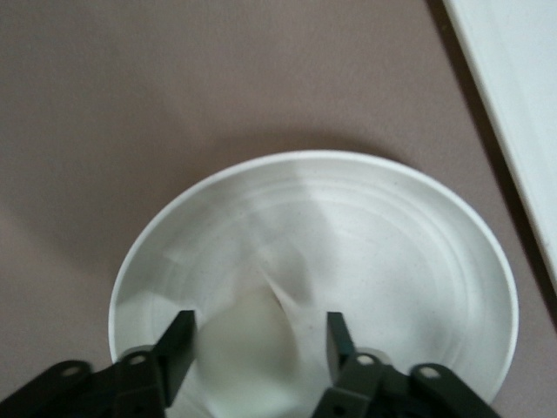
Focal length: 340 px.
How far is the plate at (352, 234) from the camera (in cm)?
15.2
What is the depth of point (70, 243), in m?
0.172
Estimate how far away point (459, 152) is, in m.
0.158
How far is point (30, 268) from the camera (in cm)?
17.7
